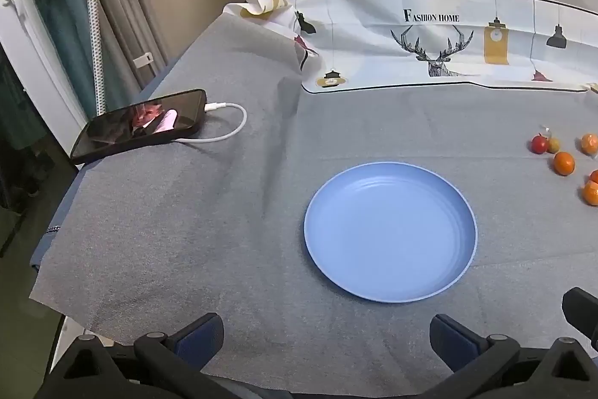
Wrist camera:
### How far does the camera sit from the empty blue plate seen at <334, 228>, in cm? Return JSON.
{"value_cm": 37.3}

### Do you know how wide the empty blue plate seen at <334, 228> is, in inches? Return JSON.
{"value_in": 7.8}

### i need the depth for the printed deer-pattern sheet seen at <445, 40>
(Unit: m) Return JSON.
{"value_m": 0.569}

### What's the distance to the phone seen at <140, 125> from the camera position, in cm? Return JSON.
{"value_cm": 27.3}

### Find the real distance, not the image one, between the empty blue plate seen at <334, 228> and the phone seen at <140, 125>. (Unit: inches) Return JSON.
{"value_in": 9.8}

